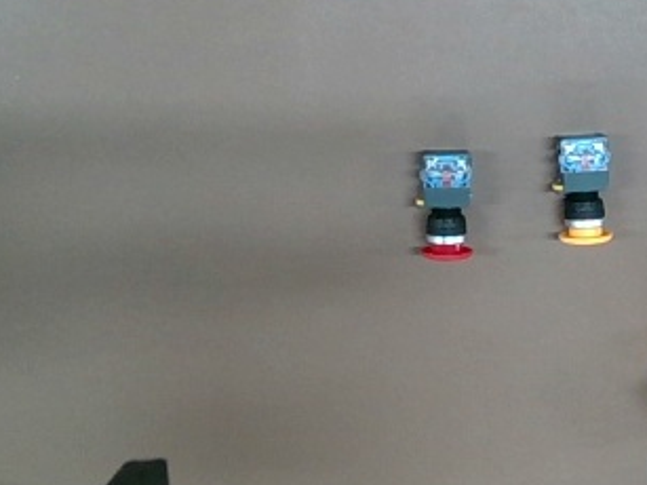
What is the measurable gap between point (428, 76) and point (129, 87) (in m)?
0.21

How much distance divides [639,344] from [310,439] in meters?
0.26

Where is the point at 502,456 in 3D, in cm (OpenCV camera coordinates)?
(14.0, 16.7, 63.7)

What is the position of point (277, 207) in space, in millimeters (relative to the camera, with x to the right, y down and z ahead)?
(-32, -26, 613)

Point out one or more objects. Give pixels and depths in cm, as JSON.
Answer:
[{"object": "red-capped button", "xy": [449, 203], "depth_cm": 56.7}]

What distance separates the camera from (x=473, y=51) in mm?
563

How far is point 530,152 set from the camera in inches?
22.64

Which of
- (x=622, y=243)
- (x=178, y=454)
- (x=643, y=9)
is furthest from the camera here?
(x=178, y=454)

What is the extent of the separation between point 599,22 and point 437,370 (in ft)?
0.94

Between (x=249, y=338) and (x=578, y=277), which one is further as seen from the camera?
(x=249, y=338)

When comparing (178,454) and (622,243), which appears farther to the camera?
(178,454)

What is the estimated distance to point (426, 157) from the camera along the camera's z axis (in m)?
0.57

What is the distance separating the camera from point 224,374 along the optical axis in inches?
25.60

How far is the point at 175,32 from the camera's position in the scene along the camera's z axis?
592mm

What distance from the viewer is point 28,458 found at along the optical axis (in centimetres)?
68.9

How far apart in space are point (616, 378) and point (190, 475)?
339mm

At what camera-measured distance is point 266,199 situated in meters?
0.61

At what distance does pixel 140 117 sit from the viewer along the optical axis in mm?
611
